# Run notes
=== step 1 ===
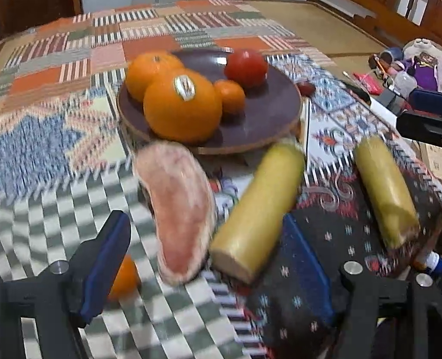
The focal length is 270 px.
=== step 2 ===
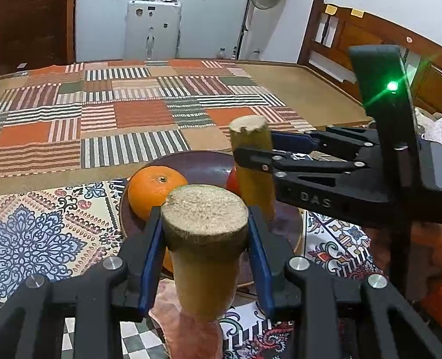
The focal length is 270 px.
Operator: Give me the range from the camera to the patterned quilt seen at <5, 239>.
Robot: 214 mm
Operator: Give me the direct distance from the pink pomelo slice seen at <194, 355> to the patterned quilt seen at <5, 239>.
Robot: 228 mm
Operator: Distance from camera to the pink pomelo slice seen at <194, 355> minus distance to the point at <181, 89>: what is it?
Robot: -826 mm
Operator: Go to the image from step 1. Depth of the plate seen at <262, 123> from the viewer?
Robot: 254 mm
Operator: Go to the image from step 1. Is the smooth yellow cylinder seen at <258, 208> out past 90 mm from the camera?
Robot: yes
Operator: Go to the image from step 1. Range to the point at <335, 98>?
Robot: 322 mm
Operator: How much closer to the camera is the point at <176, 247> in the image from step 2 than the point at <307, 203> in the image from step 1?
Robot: 105 mm
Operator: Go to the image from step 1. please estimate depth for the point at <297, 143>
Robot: 261 mm
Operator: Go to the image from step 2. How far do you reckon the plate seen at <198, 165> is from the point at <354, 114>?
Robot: 1115 mm
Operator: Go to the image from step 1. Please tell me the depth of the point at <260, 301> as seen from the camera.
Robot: 161 mm
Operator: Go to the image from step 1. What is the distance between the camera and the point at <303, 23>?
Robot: 1058 mm
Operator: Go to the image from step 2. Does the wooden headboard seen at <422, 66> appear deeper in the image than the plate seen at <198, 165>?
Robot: yes
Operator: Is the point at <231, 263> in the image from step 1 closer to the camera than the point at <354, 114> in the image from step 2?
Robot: yes
